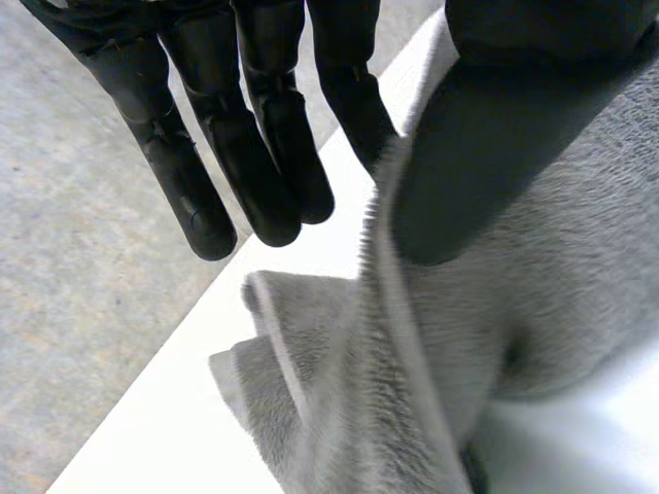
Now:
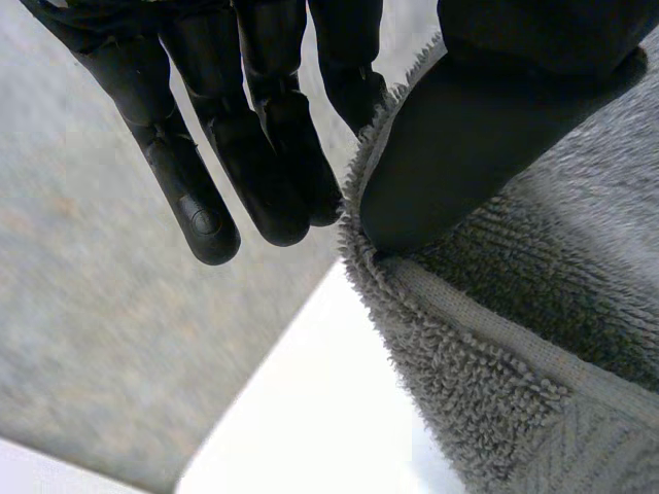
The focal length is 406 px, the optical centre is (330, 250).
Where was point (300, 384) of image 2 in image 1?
[164, 398]
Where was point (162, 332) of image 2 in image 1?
[5, 342]
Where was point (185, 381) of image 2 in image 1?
[36, 400]
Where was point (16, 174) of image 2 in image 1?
out of view
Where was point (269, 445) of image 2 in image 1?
[117, 470]
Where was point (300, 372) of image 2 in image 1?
[167, 384]
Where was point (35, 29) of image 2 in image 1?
out of view
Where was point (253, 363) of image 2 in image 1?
[126, 379]
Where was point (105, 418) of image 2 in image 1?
out of view
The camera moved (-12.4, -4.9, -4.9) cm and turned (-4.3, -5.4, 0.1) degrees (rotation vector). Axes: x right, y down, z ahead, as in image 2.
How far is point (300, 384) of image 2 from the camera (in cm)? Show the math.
In image 1: (164, 398)
Lens distortion: small
Without the rotation = (164, 398) rotated by (4.3, 5.4, -0.1) degrees = (211, 360)
Parallax in x = 211 - 300 = -89 px
Pixels from centre = 211 - 330 = -119 px
Depth = (focal length · move right - pixels from centre · move ahead) / parallax = (406 · (-12.4) - (-119) · (-4.9)) / (-89) = (-5034.4 - 583.1) / (-89) = -5617.5 / (-89) = 63.1 cm
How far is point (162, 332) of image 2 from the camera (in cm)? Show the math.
In image 1: (5, 342)
Lens distortion: small
Without the rotation = (5, 342) rotated by (4.3, 5.4, -0.1) degrees = (67, 306)
Parallax in x = 67 - 162 = -95 px
Pixels from centre = 67 - 330 = -263 px
Depth = (focal length · move right - pixels from centre · move ahead) / parallax = (406 · (-12.4) - (-263) · (-4.9)) / (-95) = (-5034.4 - 1288.7) / (-95) = -6323.1 / (-95) = 66.6 cm
